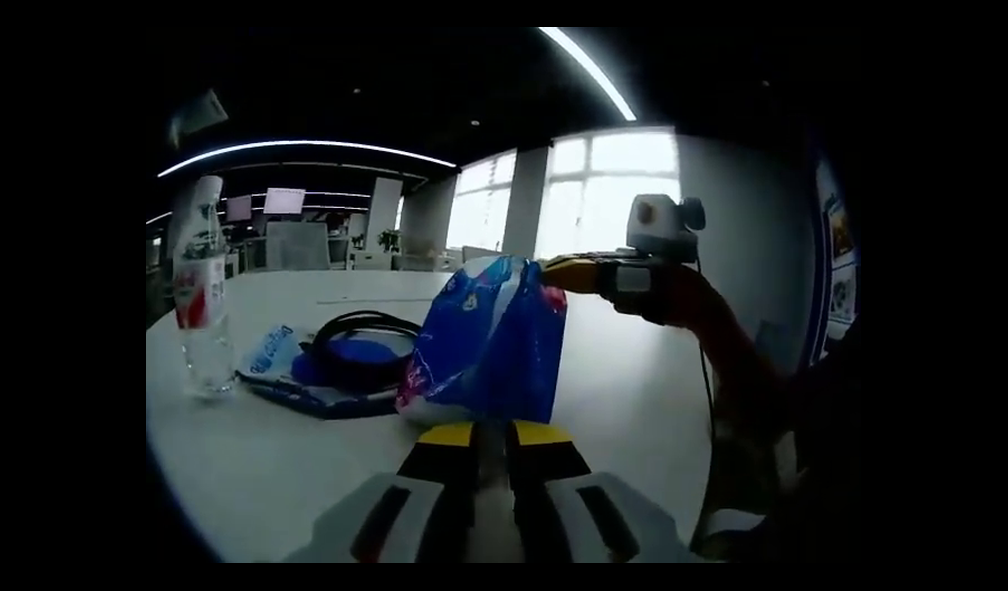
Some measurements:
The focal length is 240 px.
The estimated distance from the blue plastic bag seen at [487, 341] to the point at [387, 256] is 3.41 metres.
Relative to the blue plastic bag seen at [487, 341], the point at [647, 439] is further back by 0.02 metres.
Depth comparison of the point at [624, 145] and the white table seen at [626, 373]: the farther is the point at [624, 145].
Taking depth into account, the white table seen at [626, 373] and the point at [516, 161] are 3.85 metres apart.
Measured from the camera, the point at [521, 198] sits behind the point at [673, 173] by 1.60 metres.
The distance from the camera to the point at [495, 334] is 0.13 metres.
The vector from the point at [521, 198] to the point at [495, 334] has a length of 3.51 metres.
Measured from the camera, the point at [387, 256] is 3.05 metres away.
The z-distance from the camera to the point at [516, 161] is 3.25 metres.
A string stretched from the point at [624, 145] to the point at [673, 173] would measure 0.71 metres.
